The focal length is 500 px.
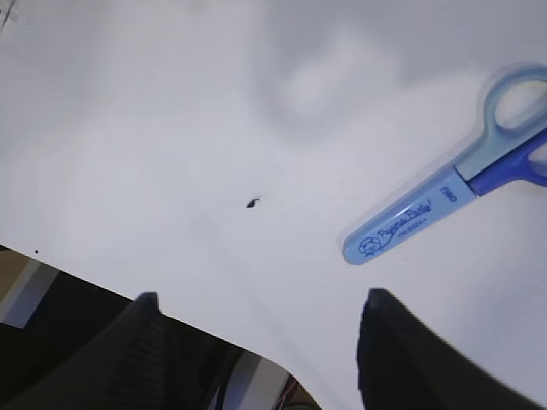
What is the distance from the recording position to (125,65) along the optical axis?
243 millimetres

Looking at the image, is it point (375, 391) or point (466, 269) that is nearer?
point (375, 391)

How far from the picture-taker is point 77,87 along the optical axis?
0.830ft

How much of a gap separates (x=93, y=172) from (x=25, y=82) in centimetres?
5.6

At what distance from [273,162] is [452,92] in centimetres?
8.7

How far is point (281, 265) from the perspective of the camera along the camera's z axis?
10.57 inches

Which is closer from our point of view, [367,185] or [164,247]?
[367,185]

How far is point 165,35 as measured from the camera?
233 millimetres

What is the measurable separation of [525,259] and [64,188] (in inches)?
9.50

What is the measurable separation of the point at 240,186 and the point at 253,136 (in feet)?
0.091

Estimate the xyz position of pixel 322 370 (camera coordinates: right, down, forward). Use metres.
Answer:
(0.028, 0.096, 0.289)

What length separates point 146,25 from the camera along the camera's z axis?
234 millimetres

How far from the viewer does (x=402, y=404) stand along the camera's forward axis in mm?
91

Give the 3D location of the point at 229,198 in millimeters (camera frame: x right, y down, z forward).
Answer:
(-23, -3, 259)

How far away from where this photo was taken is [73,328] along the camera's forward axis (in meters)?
0.547

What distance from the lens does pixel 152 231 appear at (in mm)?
277

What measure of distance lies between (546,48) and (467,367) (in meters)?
0.169

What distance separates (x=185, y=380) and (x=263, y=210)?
376 mm

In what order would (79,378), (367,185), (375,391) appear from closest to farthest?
(79,378), (375,391), (367,185)

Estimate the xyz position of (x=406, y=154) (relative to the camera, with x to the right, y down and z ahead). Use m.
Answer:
(0.062, -0.023, 0.232)

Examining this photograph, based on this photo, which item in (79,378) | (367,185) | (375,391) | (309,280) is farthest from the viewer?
(309,280)

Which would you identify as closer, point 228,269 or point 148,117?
point 148,117

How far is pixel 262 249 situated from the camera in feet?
0.876
